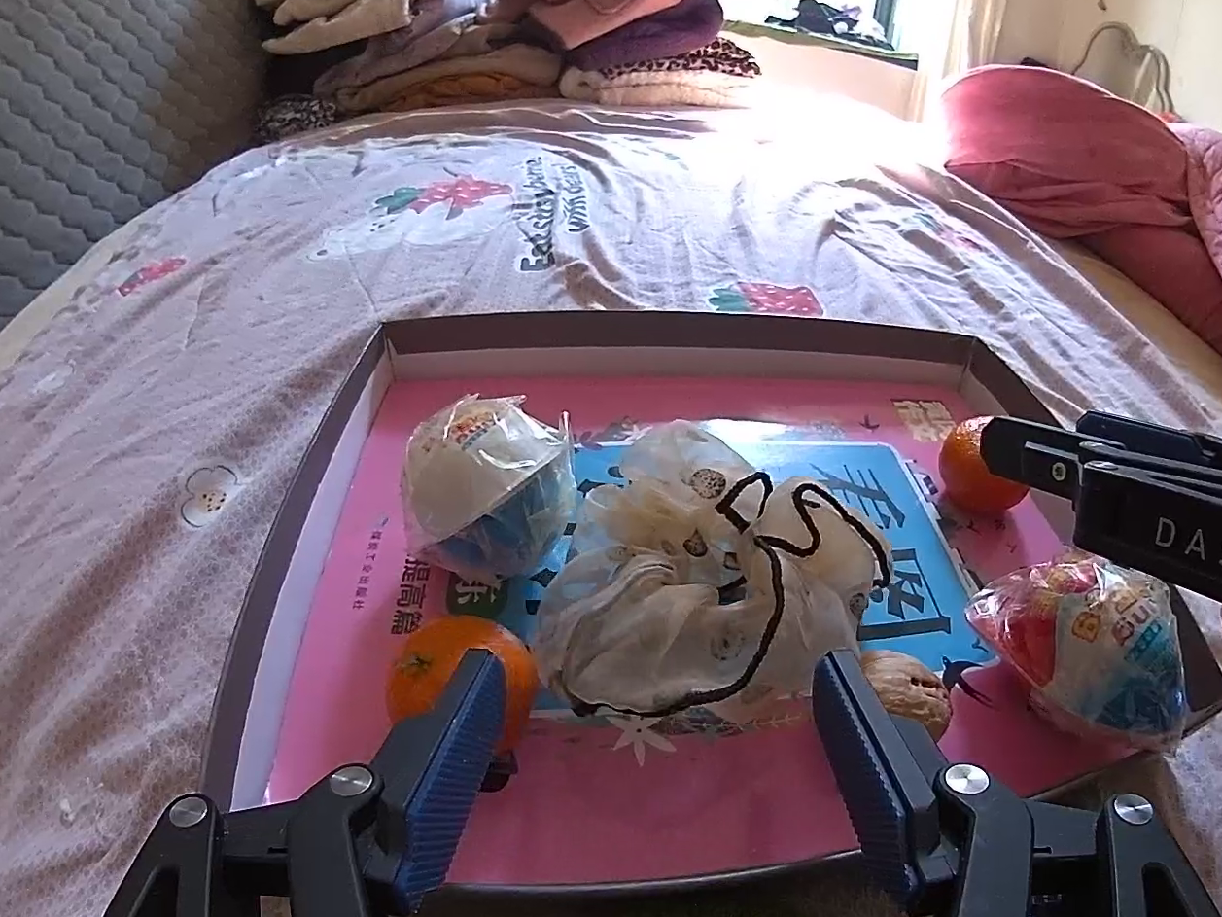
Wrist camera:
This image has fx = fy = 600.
* **less depth (the red-and-blue wrapped egg at column 1084, row 646 vs the shallow cardboard tray at column 676, row 335):** the red-and-blue wrapped egg
* **depth to the walnut at column 909, row 685:** 13.4cm
* **the white-and-blue wrapped toy egg at column 491, row 490 width estimate:** 4.7cm
